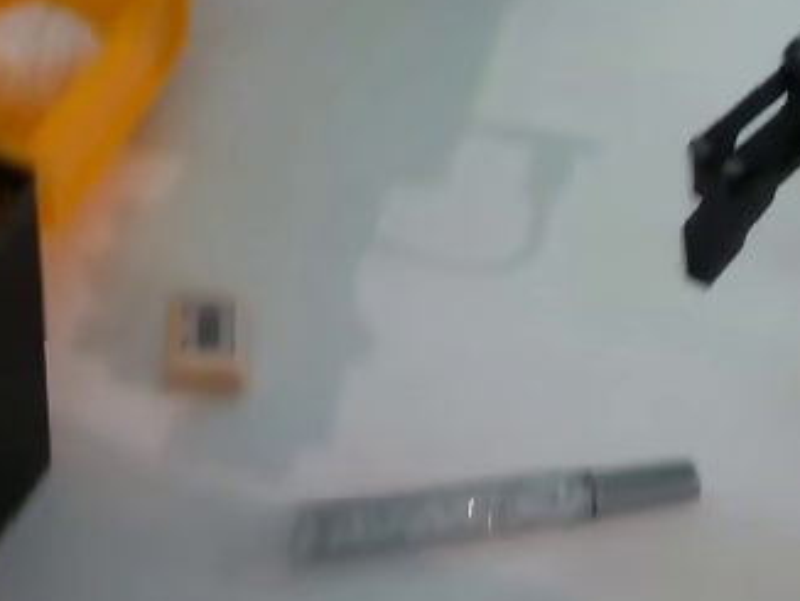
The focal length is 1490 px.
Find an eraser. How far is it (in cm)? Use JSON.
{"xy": [204, 352], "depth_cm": 43.1}
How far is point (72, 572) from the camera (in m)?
0.384
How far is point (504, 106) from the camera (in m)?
0.566
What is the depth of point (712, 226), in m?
0.340
